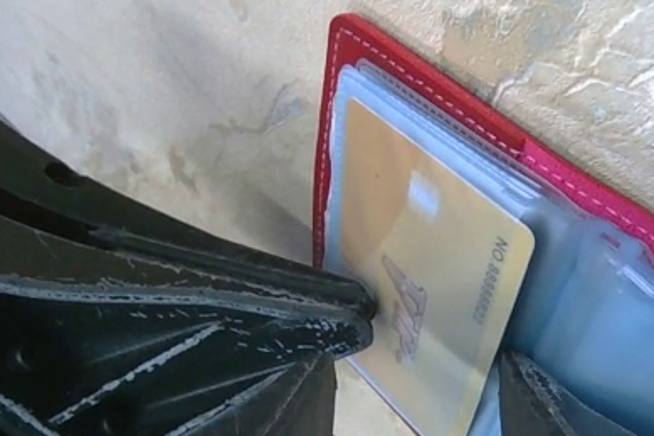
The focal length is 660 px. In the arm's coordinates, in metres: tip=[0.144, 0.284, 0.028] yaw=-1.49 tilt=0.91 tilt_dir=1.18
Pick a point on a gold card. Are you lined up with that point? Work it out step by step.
Gold card: pixel (443, 256)
Spot straight below the gripper: (448, 349)
Gap right in the picture ~ -0.001 m
Gap up in the picture ~ 0.024 m
Picture right, in the arm's axes = (cos(yaw), sin(yaw)) = (cos(-1.49), sin(-1.49)) = (0.081, -0.997)
Picture up, in the arm's axes = (-sin(yaw), cos(yaw)) = (0.997, 0.081)
Move = gap right * picture right + gap up * picture up = -0.001 * (0.081, -0.997) + 0.024 * (0.997, 0.081) = (0.024, 0.003) m
Goal = tip + move = (0.144, 0.284) + (0.024, 0.003) = (0.168, 0.287) m
Length of the move = sqrt(0.024**2 + 0.003**2) = 0.024 m
Lined up (within 0.02 m)? 0.024 >= 0.02, so no
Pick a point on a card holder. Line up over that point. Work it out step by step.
Card holder: pixel (639, 324)
Spot straight below the gripper: (448, 349)
Gap right in the picture ~ 0.045 m
Gap up in the picture ~ 0.027 m
Picture right, in the arm's axes = (cos(yaw), sin(yaw)) = (cos(-1.49), sin(-1.49)) = (0.081, -0.997)
Picture up, in the arm's axes = (-sin(yaw), cos(yaw)) = (0.997, 0.081)
Move = gap right * picture right + gap up * picture up = 0.045 * (0.081, -0.997) + 0.027 * (0.997, 0.081) = (0.031, -0.043) m
Goal = tip + move = (0.144, 0.284) + (0.031, -0.043) = (0.175, 0.241) m
Length of the move = sqrt(0.031**2 + (-0.043)**2) = 0.053 m
Lined up to begin with (within 0.02 m)? 0.053 >= 0.02, so no
